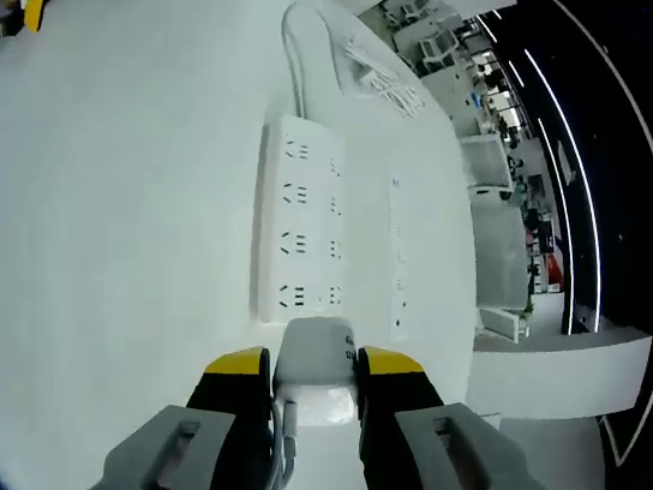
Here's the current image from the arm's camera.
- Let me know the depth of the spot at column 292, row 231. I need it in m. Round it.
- It's roughly 0.22 meters from the lens.
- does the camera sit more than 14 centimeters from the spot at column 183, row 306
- Yes
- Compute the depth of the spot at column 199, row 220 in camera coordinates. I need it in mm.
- Depth: 189 millimeters.
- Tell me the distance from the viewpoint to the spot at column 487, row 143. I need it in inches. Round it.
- Around 51 inches.
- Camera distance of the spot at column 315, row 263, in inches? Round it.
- I'd estimate 9 inches.
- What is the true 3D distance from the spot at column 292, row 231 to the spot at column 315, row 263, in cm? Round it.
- Estimated: 4 centimeters.
